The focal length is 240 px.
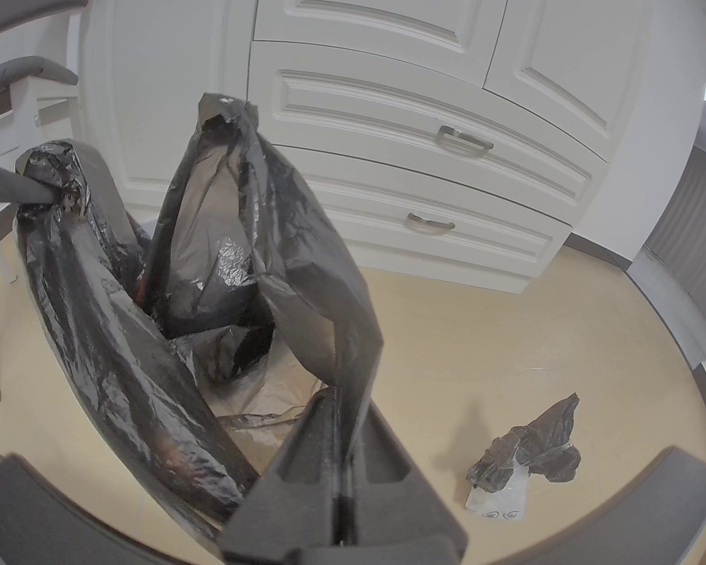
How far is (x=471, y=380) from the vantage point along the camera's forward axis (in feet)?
1.399

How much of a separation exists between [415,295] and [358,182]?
11.59 inches

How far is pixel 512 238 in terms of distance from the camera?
520mm

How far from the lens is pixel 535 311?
0.632 metres

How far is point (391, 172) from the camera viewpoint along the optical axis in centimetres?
42.4

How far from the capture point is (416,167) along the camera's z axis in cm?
41.5

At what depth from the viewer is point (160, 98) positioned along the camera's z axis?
295 mm

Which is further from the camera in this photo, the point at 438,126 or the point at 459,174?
the point at 459,174

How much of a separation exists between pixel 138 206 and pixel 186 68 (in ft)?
1.231

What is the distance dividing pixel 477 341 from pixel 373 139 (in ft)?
1.547

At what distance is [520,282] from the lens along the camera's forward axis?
623mm

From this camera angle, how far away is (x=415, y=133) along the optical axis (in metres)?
0.372

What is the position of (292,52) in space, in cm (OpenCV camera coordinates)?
(-9.1, -36.6, 27.5)

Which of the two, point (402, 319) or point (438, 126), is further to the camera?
point (402, 319)

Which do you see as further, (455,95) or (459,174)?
(459,174)

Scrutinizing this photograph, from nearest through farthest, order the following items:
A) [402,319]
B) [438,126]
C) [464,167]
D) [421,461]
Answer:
[421,461] < [438,126] < [464,167] < [402,319]

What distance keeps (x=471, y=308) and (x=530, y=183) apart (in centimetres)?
32.4

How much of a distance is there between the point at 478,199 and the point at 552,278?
673mm

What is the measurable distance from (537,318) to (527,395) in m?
0.287

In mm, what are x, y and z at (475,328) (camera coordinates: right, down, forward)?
(288, 109, 531)

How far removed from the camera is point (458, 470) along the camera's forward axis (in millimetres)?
301

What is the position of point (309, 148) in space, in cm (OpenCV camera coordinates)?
(-7.6, -24.4, 39.3)

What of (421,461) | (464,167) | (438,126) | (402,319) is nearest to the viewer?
(421,461)
